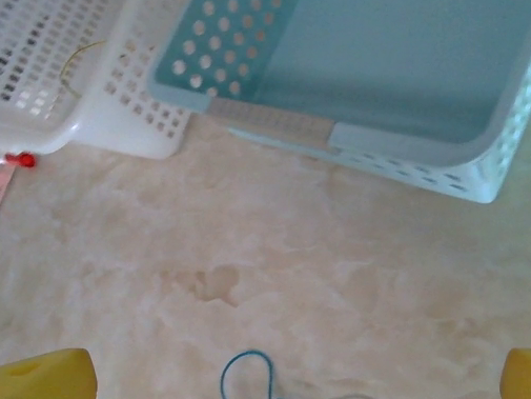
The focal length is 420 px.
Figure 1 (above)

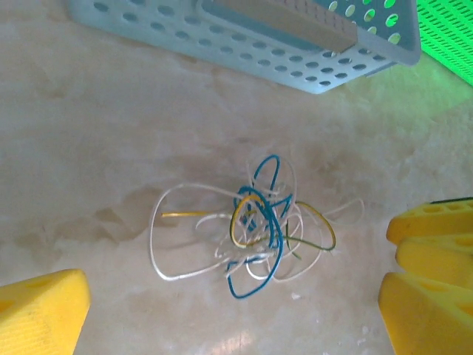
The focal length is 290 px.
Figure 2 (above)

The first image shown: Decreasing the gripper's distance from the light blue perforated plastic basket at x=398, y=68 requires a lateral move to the right.
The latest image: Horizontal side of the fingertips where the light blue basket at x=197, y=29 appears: left
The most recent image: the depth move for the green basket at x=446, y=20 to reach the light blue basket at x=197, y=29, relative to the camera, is closer
